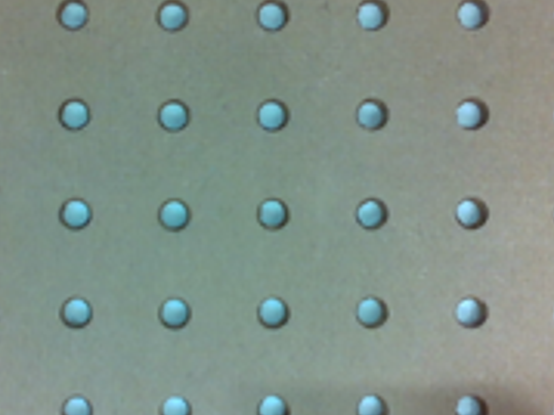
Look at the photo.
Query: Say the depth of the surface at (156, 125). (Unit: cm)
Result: 24.2 centimetres.
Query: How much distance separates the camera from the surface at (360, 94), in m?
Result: 0.247 metres.
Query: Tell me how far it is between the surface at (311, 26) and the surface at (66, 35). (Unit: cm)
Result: 6.2 centimetres.
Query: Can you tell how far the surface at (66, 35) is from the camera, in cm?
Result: 24.0 centimetres.
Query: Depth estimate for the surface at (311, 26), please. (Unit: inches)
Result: 9.7 inches.
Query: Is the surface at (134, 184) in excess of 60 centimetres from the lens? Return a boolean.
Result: False
